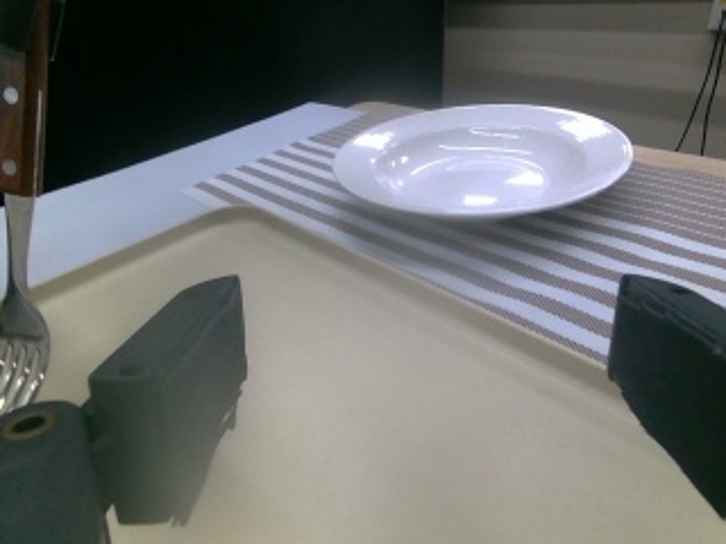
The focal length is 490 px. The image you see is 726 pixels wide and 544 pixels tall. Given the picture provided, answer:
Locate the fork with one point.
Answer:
[14,282]

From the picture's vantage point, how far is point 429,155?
1.374ft

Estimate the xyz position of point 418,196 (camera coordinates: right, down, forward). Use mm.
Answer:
(41, -56, 363)

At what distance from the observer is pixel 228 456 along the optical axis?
0.20 m

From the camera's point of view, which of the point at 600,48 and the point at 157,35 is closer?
the point at 157,35

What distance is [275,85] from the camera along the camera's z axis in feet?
3.16

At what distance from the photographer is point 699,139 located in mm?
1285

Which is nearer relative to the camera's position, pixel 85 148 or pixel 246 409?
pixel 246 409

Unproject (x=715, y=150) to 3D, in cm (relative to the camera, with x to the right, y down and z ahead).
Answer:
(95.0, -32.7, 127.9)

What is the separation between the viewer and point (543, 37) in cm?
139.7

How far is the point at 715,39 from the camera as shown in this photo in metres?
1.16

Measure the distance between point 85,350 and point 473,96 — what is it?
1577 millimetres

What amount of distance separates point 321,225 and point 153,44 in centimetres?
61.7

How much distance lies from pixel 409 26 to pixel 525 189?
103.6cm

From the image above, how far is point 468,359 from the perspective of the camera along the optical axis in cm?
22.6

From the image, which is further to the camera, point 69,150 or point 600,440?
point 69,150

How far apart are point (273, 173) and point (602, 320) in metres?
0.32

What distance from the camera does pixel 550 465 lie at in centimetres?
17.6
